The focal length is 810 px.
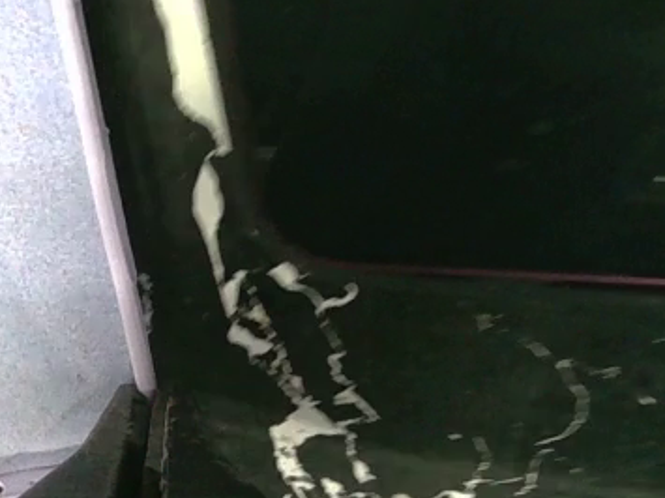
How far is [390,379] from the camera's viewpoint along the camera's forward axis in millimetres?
142

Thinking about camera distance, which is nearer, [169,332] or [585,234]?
[585,234]

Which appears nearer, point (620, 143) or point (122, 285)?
point (620, 143)

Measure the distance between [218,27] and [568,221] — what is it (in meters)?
0.06

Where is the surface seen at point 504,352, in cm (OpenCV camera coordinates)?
(2.6, 1.7, 13.3)

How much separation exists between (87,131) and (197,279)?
0.106 feet

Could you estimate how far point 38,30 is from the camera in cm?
11.9

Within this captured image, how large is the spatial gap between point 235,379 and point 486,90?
0.07 meters

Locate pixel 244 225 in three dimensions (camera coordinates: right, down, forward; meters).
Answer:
(-0.015, -0.004, 0.133)

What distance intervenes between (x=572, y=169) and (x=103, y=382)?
87 mm

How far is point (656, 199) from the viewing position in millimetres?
114

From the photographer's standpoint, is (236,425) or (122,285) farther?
(236,425)

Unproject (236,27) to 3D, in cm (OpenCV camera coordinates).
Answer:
(-1.4, -3.1, 11.5)

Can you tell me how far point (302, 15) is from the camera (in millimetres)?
112

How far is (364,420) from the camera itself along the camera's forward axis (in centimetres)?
14.8

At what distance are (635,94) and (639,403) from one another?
0.05 m

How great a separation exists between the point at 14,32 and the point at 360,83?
52 millimetres

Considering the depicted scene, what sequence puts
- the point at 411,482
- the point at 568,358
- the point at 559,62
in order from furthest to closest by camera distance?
the point at 411,482 > the point at 568,358 > the point at 559,62

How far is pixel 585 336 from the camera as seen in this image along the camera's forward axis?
12.8cm

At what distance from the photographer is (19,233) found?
13.2cm

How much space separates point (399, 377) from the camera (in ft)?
0.46

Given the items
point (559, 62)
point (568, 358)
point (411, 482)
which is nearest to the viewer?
point (559, 62)

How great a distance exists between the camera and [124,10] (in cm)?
11.8
